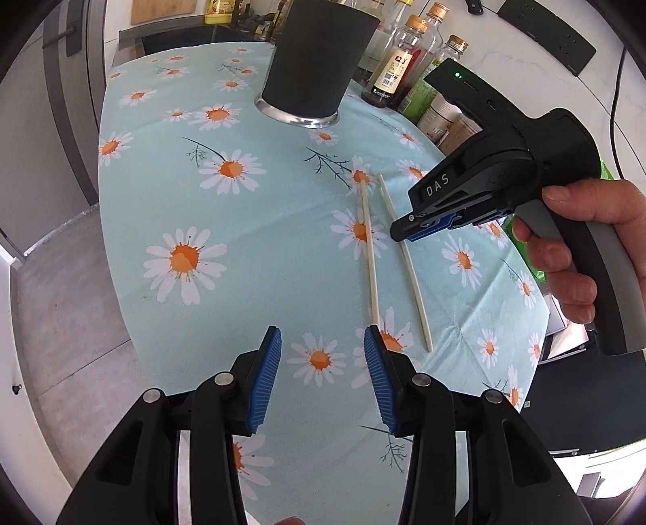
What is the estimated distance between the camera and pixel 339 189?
240 millimetres

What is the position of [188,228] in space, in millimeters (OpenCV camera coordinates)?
(-102, -27, 170)

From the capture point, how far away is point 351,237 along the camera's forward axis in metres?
0.21

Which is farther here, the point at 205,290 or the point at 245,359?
the point at 205,290

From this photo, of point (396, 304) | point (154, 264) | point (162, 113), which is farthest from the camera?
point (162, 113)

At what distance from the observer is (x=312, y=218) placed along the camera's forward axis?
21.1cm

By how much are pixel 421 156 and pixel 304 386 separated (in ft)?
1.16

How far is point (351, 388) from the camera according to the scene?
15.3 cm

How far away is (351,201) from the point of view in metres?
0.24

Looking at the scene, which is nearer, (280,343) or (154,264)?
(280,343)

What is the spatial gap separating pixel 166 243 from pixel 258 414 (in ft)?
0.47

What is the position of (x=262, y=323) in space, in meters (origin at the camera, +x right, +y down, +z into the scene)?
(-0.039, 0.040, 0.156)

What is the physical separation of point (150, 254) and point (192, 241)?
0.111 feet

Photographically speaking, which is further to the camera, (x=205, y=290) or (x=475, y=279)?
(x=475, y=279)

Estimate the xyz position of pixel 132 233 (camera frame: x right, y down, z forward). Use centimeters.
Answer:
(-14.7, -2.4, 15.1)

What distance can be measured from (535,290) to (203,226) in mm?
467

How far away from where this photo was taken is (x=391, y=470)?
0.13 metres

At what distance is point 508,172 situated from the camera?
0.10 meters

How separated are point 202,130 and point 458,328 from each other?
335 mm

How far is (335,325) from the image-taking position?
0.17m

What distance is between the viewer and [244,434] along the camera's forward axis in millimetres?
63

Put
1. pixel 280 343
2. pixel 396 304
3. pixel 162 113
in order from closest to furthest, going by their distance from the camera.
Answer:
pixel 280 343, pixel 396 304, pixel 162 113

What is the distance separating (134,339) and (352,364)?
0.489ft
